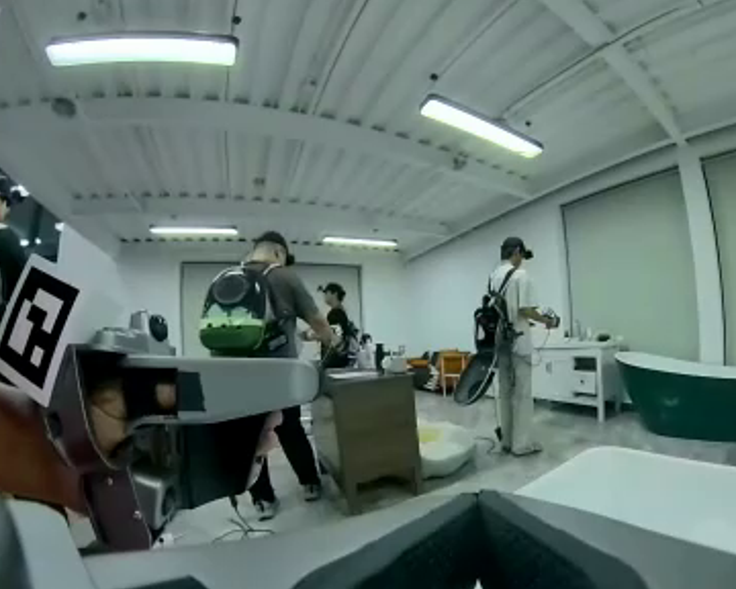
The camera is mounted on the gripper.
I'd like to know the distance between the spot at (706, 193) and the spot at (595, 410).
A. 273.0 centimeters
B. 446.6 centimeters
A.
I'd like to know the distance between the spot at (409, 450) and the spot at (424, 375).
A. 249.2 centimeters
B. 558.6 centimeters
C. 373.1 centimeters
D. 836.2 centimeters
C.
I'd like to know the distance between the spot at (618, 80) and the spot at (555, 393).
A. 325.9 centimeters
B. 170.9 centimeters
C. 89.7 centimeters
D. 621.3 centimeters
A.
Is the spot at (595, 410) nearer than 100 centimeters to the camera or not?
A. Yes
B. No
B.
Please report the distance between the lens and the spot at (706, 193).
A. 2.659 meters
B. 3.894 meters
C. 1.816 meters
C.
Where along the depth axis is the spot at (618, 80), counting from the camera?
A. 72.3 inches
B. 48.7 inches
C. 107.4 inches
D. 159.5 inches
A.
